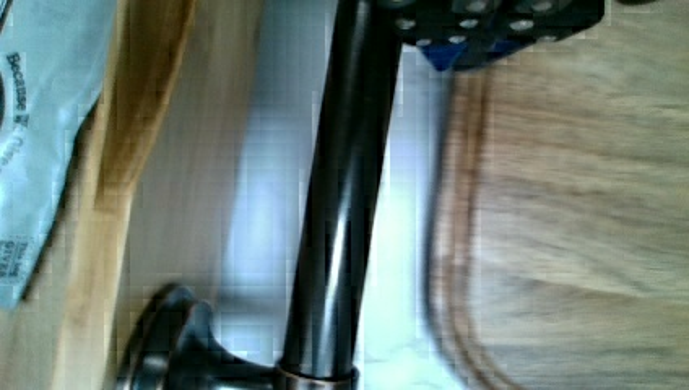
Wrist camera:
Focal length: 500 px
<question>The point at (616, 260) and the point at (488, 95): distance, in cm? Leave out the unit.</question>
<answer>9.0</answer>
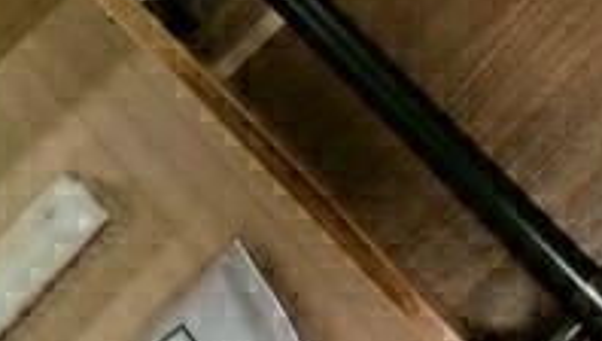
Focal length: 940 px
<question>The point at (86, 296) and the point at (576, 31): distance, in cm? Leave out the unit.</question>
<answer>26.5</answer>
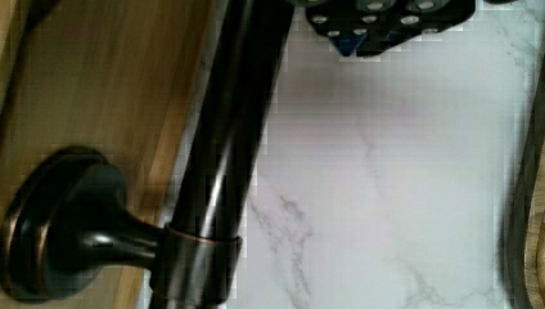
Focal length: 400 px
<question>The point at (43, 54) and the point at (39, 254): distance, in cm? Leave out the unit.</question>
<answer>4.7</answer>
